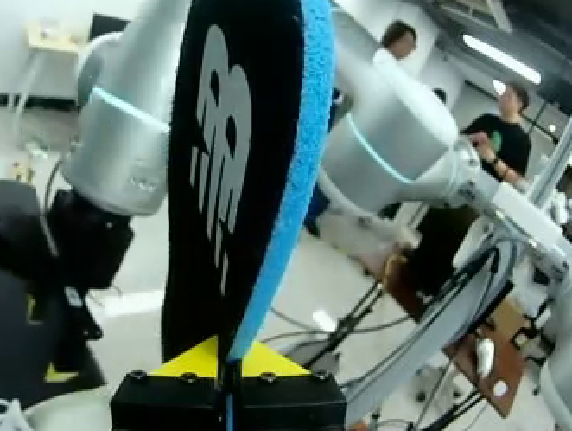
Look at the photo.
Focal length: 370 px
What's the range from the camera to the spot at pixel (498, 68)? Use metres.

The depth is 4.492 m.

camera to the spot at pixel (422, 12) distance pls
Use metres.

I'd estimate 4.245 m.

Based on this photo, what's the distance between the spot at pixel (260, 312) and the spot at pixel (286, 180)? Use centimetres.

3.5 cm or so.

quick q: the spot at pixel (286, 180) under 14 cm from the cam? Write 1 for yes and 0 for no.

1

